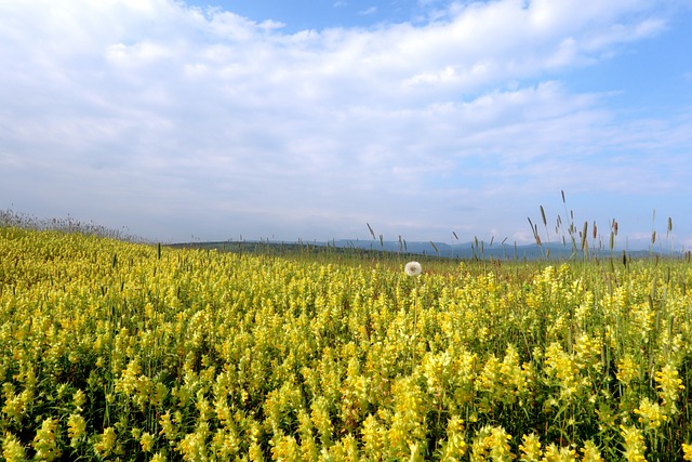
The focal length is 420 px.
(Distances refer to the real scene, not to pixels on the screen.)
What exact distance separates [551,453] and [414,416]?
2.66 feet

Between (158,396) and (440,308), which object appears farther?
(440,308)

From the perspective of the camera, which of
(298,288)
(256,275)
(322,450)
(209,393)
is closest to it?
(322,450)

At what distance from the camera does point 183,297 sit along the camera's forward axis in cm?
882

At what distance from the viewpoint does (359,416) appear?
3.80 meters

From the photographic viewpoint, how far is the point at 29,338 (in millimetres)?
5633

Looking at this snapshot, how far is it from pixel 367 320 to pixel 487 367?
12.6ft

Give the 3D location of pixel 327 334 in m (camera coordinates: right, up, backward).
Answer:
(-0.29, -1.59, -6.43)

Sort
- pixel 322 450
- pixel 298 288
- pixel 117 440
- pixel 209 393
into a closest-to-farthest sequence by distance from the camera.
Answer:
1. pixel 322 450
2. pixel 117 440
3. pixel 209 393
4. pixel 298 288

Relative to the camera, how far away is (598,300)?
5914 mm

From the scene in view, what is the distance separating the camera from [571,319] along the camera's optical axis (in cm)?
538

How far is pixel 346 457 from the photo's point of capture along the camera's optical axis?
10.1ft

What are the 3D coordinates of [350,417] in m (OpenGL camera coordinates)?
(0.04, -1.66, -3.74)

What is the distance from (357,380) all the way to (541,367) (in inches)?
78.2

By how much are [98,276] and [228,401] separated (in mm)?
8745

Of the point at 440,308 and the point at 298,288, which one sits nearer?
the point at 440,308

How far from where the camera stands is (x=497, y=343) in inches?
211

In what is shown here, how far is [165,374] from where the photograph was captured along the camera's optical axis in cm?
499

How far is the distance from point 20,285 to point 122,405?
8.29 m

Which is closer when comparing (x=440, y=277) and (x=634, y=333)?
(x=634, y=333)

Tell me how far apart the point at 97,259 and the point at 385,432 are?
1426cm

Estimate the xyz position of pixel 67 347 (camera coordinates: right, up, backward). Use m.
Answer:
(-3.60, -1.51, -5.43)

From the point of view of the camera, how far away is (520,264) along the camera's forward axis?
1652 centimetres
